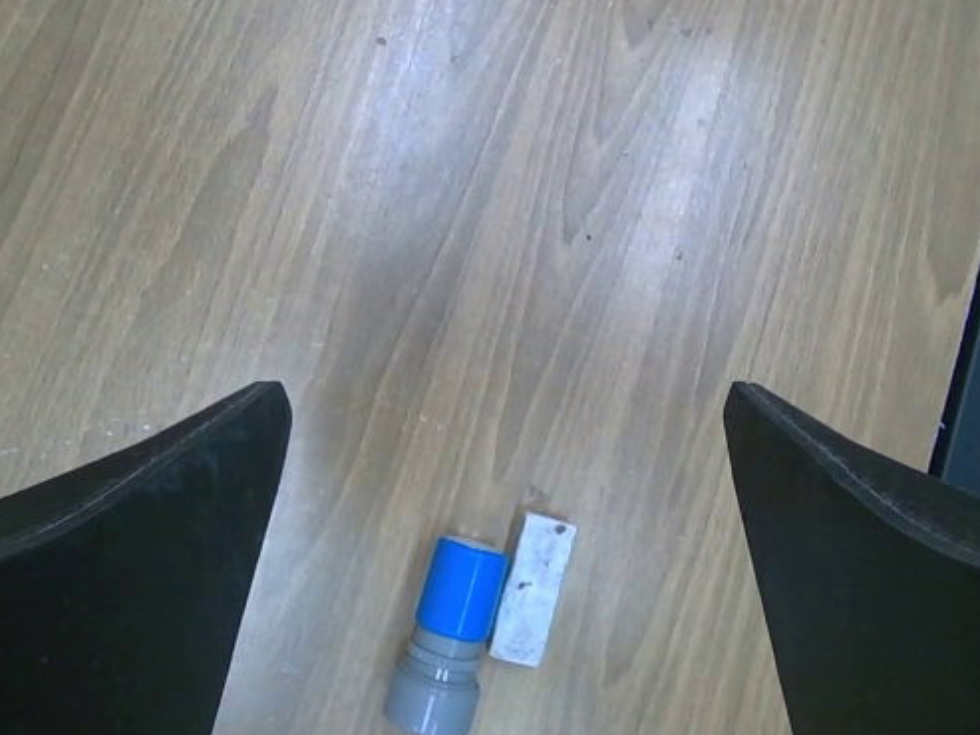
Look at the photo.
What gripper opening do I need for the blue-capped stub at pixel (460, 600)?

Roughly 1.0in.

The small white block at pixel (529, 596): how wide?

0.8in or so.

What would the small white block at pixel (529, 596) measure tip to tip?

Approximately 2.1in.

Can you tell how far the blue-capped stub at pixel (460, 600) is from the camera?

10.7in or so.

